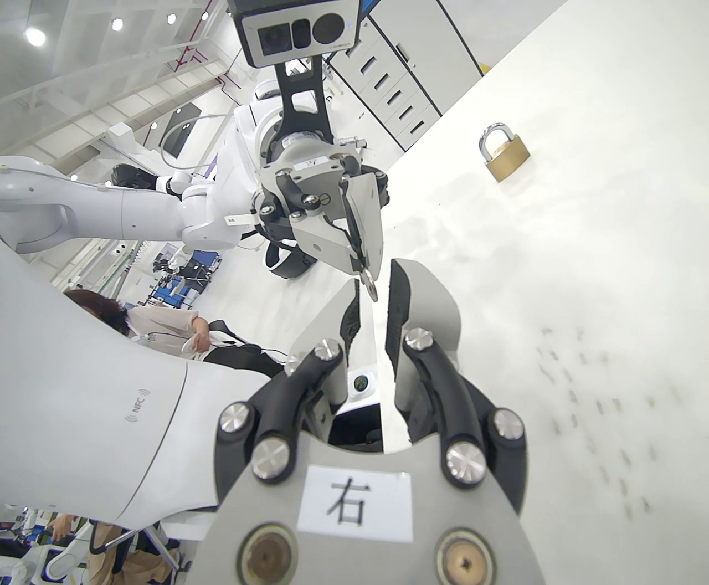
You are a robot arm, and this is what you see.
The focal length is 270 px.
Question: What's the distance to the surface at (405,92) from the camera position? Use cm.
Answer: Approx. 172.5 cm

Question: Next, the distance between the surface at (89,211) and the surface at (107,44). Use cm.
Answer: Approx. 527.4 cm

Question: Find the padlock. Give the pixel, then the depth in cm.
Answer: (505,154), 30.3 cm

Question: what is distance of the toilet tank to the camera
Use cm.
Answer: No toilet tank in this image

